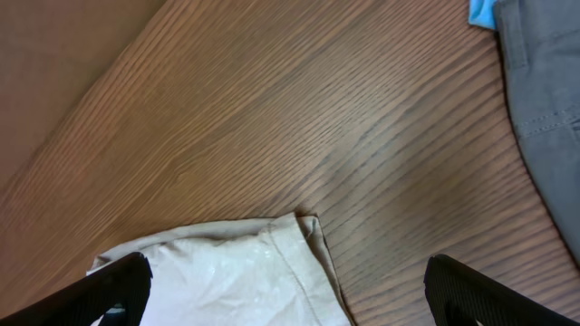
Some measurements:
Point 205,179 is 0 cm above the table.
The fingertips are 19 cm off the table.
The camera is 28 cm above the table.
